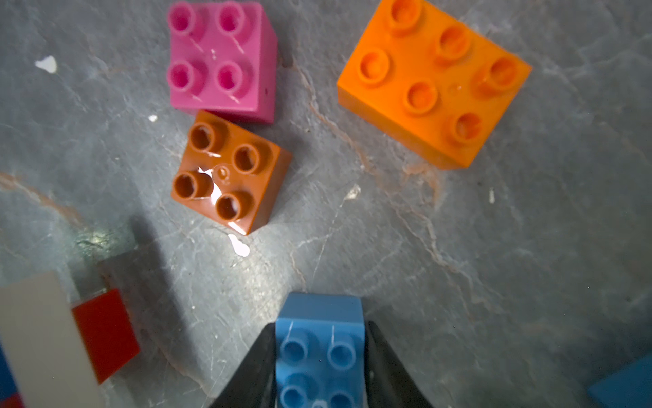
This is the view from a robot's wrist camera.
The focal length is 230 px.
Question: Going sideways, which direction moves the gripper away from the pink brick @ [222, 36]: right or left?
Answer: Right

Question: Is the direct distance between the blue brick @ [320, 322] and the gripper's fingertips at most 0.9 centimeters? True or false?
Answer: False

Question: From the blue brick @ [320, 322], which vertical direction in the image leads to the pink brick @ [222, 36]? Say up or down.
Answer: Up

